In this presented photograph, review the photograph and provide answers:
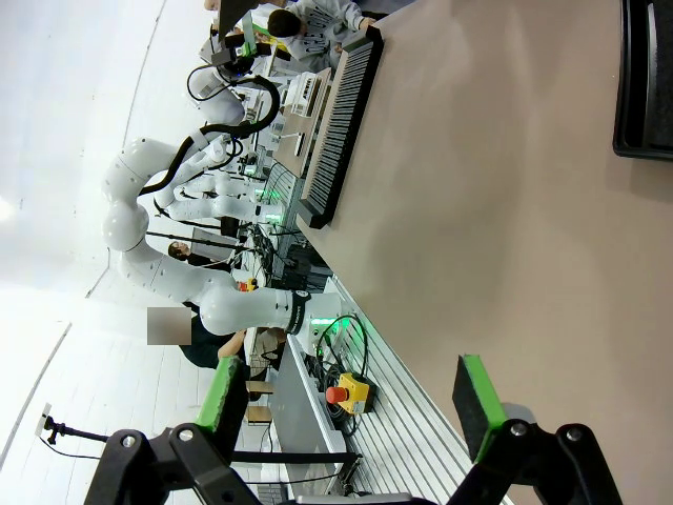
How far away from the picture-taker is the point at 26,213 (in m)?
3.884

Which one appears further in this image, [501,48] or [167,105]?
[167,105]

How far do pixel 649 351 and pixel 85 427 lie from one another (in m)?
3.386

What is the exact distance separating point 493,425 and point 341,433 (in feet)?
3.050

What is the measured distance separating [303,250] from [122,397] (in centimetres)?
213.3

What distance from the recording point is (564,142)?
297 millimetres

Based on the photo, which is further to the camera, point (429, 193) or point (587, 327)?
point (429, 193)

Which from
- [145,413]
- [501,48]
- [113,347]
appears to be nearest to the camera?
[501,48]

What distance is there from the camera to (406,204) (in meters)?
0.564

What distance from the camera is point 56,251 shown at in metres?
4.259

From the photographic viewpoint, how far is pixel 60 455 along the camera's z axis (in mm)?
2020

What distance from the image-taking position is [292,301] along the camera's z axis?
1.040m

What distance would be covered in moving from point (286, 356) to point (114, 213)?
0.792 m

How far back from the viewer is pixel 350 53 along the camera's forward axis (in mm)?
889

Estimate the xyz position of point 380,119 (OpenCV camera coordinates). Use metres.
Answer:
(0.083, -0.276, 0.708)

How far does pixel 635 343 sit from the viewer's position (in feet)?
0.679

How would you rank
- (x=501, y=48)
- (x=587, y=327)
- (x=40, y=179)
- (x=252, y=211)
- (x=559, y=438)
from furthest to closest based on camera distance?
(x=40, y=179), (x=252, y=211), (x=501, y=48), (x=587, y=327), (x=559, y=438)

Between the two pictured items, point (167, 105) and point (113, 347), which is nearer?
point (113, 347)

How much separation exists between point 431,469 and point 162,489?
24.87 inches

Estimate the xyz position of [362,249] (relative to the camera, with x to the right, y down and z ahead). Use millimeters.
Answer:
(44, -18, 693)

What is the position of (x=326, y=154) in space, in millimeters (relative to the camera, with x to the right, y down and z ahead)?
(-29, -265, 926)

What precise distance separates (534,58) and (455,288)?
0.282m

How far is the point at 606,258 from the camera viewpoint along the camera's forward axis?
0.805 feet
